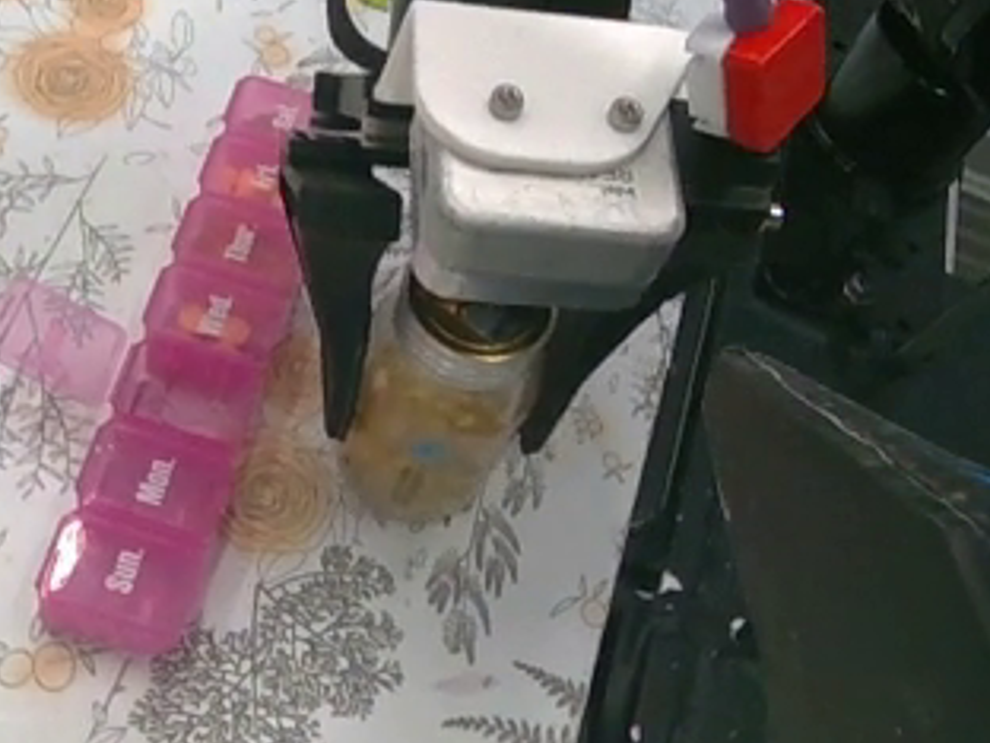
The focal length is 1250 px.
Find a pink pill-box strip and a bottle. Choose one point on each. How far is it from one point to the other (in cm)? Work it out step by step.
Pink pill-box strip: pixel (128, 563), depth ≈ 32.4 cm
Bottle: pixel (455, 366), depth ≈ 30.4 cm
Difference across the image ≈ 9.9 cm
Depth difference = 32.4 - 30.4 = 2.0 cm
Total distance = √(difference across the image² + depth difference²) = √(9.9² + 2.0²) = 10.1 cm
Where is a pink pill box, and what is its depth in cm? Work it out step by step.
Pixel: (166, 484)
Edge pixels: (86, 458), (227, 505)
Apparent span = √((227 - 86)² + (505 - 458)²) = 149 px
Actual span ≈ 4.1 cm
Distance from the camera = focal length × actual span / apparent span = 1250 × 4.1 / 149 = 34.4 cm
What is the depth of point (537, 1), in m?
0.273
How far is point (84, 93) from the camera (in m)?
0.445
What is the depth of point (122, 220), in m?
0.416
